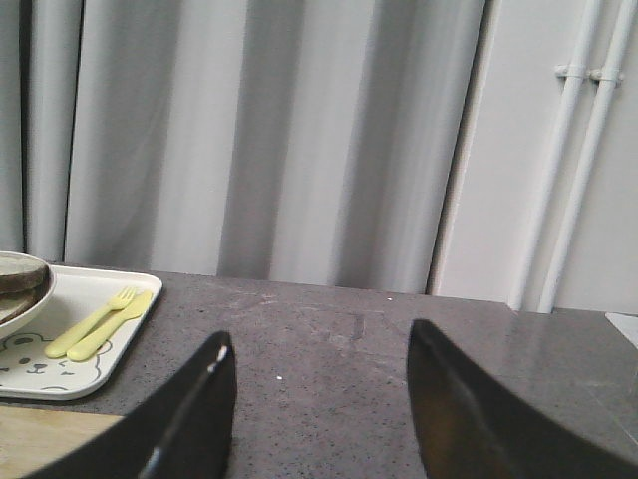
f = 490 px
* **lateral gap from the jaws to the plate seen at (34, 376) (centimetres; positive means right):** -26.5
* **Up/down to aim the jaws at the plate seen at (34, 376) (camera frame):** down
